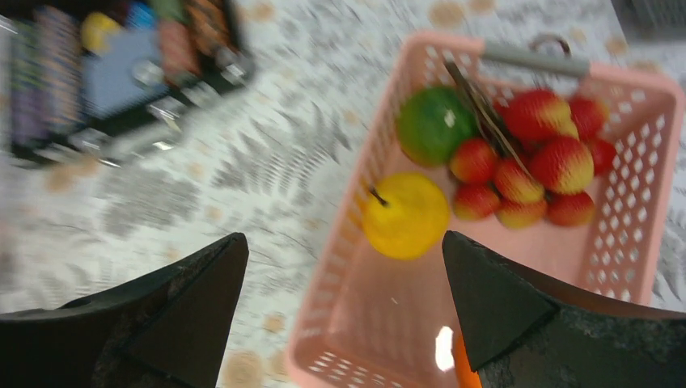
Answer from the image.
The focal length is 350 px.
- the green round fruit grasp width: 6.5 cm
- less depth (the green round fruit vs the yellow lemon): the yellow lemon
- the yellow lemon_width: 7.3 cm
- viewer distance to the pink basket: 23.5 cm
